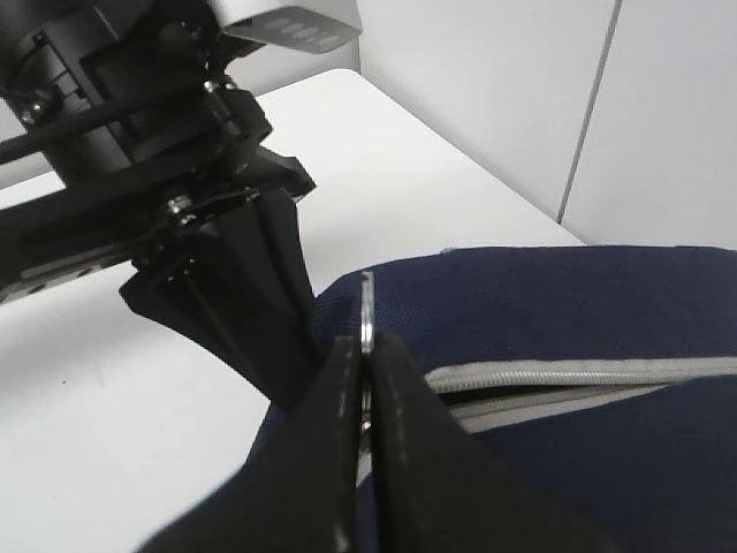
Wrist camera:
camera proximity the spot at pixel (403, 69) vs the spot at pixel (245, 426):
The spot at pixel (245, 426)
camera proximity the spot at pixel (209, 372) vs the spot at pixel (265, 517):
The spot at pixel (265, 517)
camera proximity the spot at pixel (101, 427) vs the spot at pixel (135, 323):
The spot at pixel (101, 427)
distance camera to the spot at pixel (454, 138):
657 mm
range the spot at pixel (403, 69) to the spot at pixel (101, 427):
508 mm
